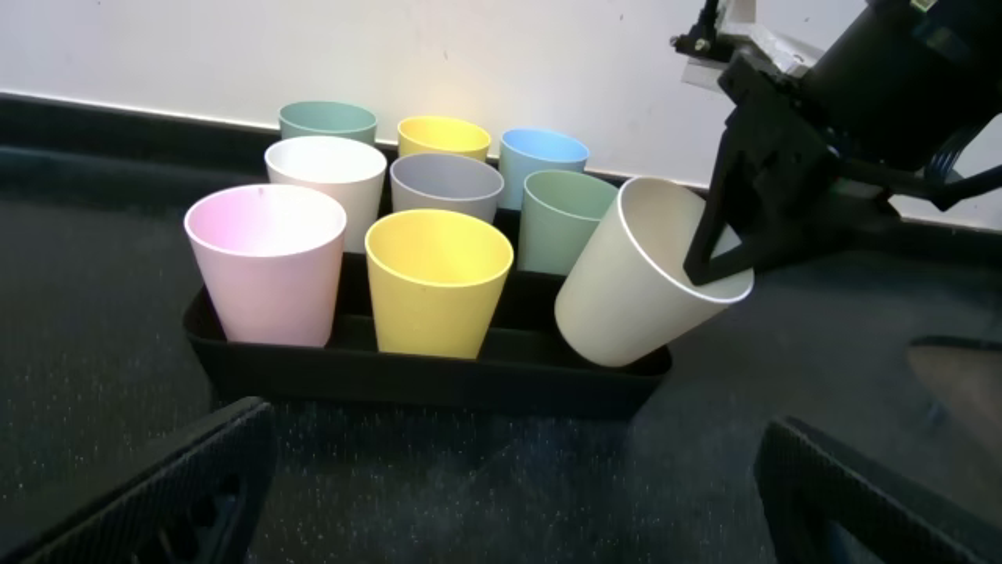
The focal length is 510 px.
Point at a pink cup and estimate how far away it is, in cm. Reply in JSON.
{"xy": [266, 227], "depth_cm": 28.6}
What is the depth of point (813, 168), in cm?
17.4
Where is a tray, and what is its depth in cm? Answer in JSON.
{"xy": [529, 376], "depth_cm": 27.7}
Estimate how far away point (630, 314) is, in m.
0.25
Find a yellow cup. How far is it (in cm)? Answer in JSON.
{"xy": [440, 253], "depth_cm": 29.7}
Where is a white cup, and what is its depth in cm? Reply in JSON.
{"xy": [631, 303], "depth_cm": 24.7}
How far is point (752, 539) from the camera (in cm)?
25.2
